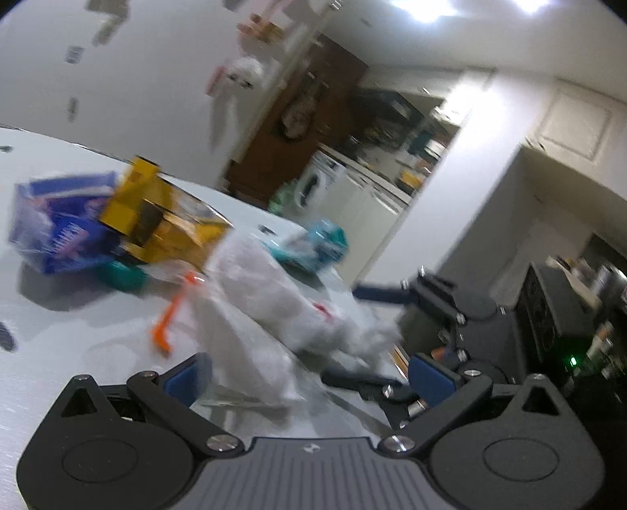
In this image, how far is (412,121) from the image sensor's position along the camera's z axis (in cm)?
255.0

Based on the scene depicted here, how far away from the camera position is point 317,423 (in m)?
0.180

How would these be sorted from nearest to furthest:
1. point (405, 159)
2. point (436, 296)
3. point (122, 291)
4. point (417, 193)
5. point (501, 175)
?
point (122, 291)
point (436, 296)
point (501, 175)
point (417, 193)
point (405, 159)

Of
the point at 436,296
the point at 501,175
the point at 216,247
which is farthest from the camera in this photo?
the point at 501,175

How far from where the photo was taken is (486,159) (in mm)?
1329

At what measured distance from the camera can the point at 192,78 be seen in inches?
29.74

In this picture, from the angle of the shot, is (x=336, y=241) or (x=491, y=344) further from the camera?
(x=336, y=241)

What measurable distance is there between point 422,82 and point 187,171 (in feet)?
6.856

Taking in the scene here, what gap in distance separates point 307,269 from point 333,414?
0.200 metres

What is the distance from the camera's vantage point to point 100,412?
0.186ft

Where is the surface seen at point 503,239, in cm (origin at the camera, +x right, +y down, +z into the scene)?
(106.5, -11.3, 144.6)

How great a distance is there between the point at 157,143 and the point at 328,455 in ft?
3.290

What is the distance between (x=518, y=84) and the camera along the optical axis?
3.964 feet

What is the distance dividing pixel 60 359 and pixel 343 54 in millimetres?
3467

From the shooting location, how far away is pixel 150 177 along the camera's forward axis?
0.607 ft

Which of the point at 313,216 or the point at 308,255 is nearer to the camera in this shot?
the point at 308,255

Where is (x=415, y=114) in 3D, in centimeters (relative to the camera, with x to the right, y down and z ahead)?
(95.7, -134.7, 251.3)

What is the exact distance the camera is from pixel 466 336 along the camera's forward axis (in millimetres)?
208

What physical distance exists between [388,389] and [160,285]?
0.185 m

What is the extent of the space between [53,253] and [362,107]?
346.0 centimetres

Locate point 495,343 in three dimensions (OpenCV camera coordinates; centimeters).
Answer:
(14.2, 6.5, 19.4)

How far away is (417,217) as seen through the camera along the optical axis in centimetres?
165.0
